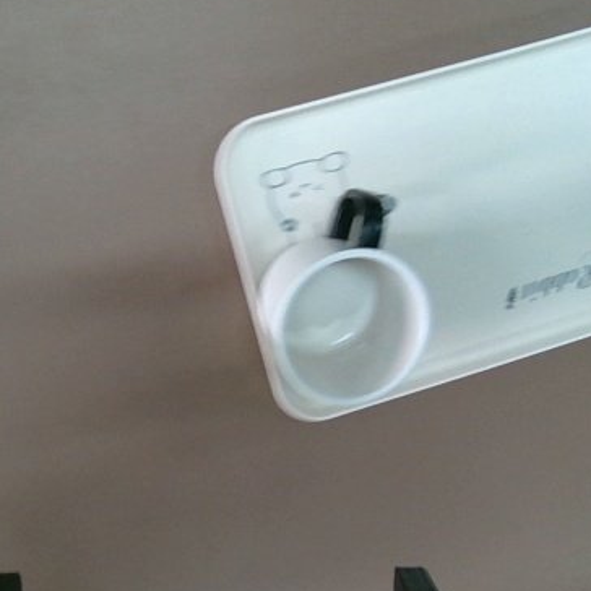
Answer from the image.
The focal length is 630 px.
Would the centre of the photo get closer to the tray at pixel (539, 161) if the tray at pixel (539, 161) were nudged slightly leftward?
yes
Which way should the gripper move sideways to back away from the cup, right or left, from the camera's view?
left
